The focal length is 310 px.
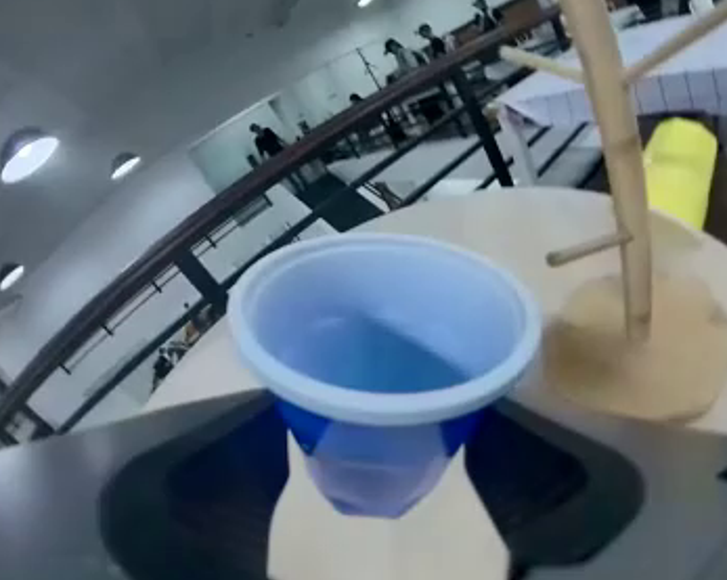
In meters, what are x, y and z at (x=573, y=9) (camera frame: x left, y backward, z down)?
(-0.096, -0.092, -0.125)

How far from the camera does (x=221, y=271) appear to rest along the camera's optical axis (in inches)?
220.29

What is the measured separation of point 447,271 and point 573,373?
21.5cm

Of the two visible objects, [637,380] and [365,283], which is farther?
[637,380]

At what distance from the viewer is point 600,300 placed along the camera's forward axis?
260 millimetres

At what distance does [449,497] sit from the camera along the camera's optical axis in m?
0.226

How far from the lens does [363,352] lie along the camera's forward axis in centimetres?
10.9

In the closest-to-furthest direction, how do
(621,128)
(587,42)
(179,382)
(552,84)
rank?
1. (587,42)
2. (621,128)
3. (179,382)
4. (552,84)

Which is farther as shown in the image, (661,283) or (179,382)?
(179,382)

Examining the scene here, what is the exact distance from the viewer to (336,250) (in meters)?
0.100

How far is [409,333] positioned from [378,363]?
0.015 m

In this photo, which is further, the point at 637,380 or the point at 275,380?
the point at 637,380

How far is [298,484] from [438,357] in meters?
0.286

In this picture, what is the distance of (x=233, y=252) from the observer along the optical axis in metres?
5.704

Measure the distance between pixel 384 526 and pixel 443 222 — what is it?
18.15 inches

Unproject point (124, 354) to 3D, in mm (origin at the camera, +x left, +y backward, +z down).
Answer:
(4209, -4963, 1282)

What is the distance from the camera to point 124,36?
266.3 centimetres

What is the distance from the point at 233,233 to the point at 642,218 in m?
6.549

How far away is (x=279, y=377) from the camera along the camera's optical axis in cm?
6.6

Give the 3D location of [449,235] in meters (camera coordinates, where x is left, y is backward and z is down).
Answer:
(-0.142, -0.505, -0.088)

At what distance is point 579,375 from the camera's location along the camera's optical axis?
229mm

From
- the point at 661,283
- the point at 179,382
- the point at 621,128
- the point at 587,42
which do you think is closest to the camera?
the point at 587,42

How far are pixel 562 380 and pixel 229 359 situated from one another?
1.820ft
